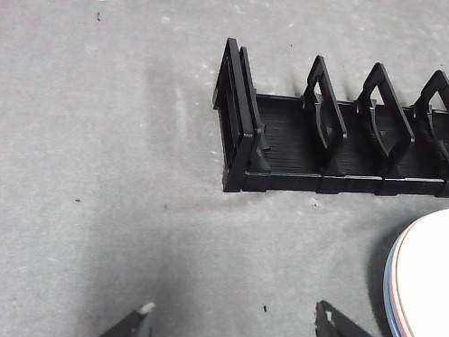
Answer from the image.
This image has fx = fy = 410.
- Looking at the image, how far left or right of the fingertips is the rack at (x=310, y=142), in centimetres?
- Right: 7.9 centimeters.
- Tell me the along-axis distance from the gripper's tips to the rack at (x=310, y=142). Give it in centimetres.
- Roughly 33.1 centimeters.
